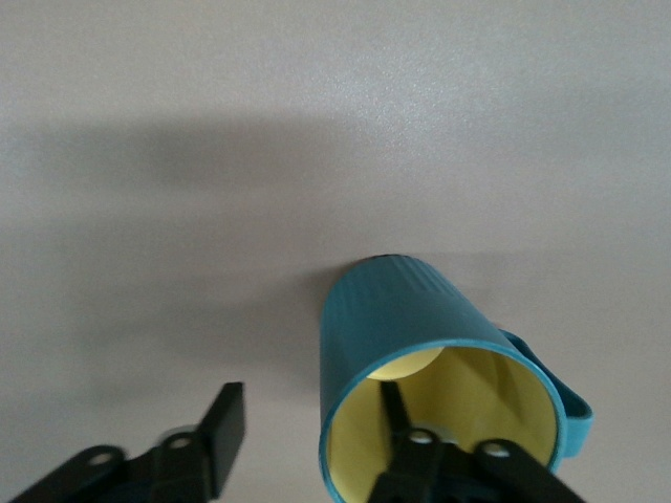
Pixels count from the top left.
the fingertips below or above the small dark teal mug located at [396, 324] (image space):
below
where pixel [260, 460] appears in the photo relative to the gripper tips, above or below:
below
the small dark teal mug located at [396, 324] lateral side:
right
